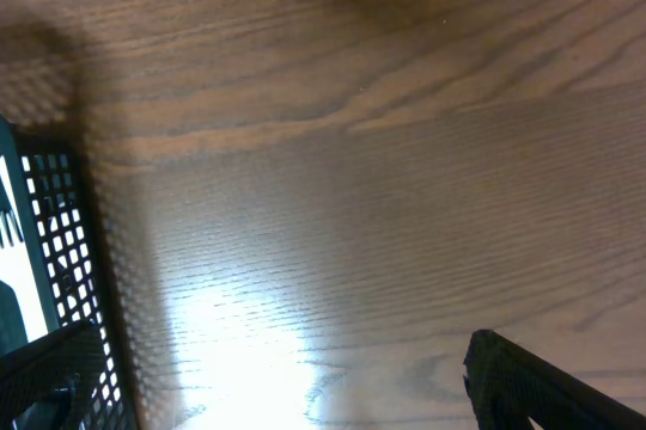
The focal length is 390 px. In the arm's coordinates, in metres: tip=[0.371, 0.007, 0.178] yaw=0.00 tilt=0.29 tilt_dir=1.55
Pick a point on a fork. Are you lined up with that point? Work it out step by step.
Fork: at (6, 246)
Spot straight below the gripper: (281, 226)
Gap right in the picture ≈ -0.196 m
Gap up in the picture ≈ -0.014 m
Picture right, in the arm's axes = (cos(yaw), sin(yaw)) = (cos(0.00), sin(0.00)) = (1.000, 0.000)
Picture up, in the arm's axes = (-sin(yaw), cos(yaw)) = (0.000, 1.000)
Move = gap right × picture right + gap up × picture up = -0.196 × (1.000, 0.000) + (-0.014) × (0.000, 1.000) = (-0.196, -0.014) m
Target = tip + move = (0.371, 0.007) + (-0.196, -0.014) = (0.175, -0.007) m
Distance to move = √((-0.196)² + (-0.014)²) = 0.196 m
Lined up (within 0.02 m)? 0.196 ≥ 0.02, so no
